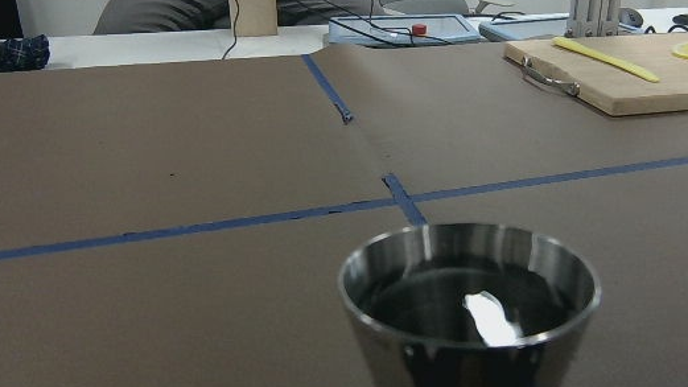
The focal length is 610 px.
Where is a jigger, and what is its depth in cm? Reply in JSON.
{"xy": [470, 313], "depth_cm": 19.4}
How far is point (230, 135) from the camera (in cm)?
50.5
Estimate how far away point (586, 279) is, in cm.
17.7
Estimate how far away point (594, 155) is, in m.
0.479
